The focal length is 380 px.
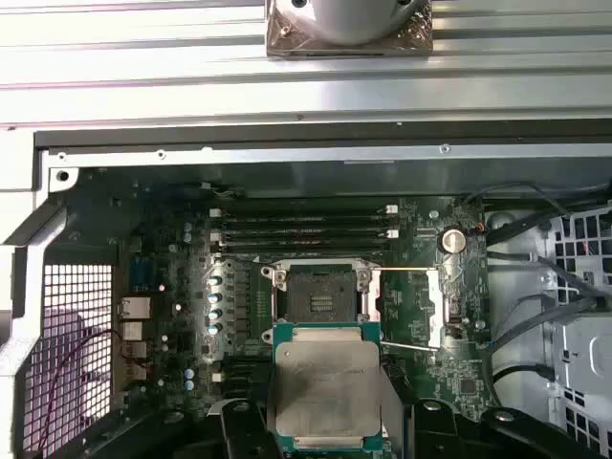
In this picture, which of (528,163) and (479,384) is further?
(479,384)

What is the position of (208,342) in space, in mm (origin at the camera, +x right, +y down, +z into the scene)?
(-81, 93, 324)

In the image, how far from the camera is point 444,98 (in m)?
0.36

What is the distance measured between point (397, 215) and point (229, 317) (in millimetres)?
169

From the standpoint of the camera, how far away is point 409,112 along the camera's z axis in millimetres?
356

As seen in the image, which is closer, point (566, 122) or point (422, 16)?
point (566, 122)

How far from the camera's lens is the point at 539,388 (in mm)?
329

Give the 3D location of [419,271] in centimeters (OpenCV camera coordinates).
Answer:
(9.9, 3.2, 32.5)

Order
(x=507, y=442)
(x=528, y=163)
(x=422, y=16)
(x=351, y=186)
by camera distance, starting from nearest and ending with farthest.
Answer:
(x=507, y=442)
(x=528, y=163)
(x=351, y=186)
(x=422, y=16)

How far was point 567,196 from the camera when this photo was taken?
326mm

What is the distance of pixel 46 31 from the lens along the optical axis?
372 mm

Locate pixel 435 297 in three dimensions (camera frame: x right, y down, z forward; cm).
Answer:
(11.2, 5.5, 32.2)

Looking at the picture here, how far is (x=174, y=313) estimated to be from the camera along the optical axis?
1.066ft

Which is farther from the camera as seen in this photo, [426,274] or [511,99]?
[511,99]

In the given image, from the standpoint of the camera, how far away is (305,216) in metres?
0.33

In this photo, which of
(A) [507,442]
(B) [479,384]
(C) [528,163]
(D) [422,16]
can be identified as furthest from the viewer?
(D) [422,16]

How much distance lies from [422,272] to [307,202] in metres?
0.12

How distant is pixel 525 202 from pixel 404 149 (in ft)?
0.72

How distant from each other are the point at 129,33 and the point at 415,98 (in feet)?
0.94

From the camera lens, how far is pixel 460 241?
0.32 m

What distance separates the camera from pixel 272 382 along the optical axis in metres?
0.14

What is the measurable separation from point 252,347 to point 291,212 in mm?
120

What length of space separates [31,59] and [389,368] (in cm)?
43.6
